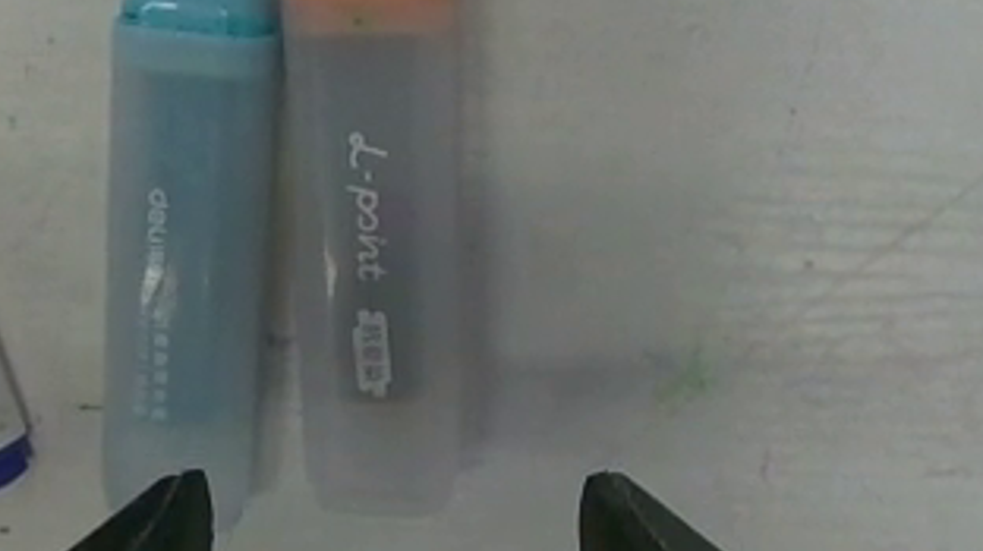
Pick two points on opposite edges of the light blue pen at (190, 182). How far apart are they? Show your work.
Real size ≈ 2.3 cm
Opposite edges: (111, 179), (269, 186)
Apparent size = √((269 - 111)² + (186 - 179)²) = 158 px
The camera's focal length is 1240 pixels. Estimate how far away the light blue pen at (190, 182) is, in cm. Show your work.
Depth = focal length × real size / apparent size = 1240 × 2.3 / 158 = 18.1 cm
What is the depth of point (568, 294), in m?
0.186
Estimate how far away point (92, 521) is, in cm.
21.0
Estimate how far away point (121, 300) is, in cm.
18.4
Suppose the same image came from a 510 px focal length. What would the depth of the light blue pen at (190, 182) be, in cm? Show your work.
Depth = focal length × real size / apparent size = 510 × 2.3 / 158 = 7.4 cm
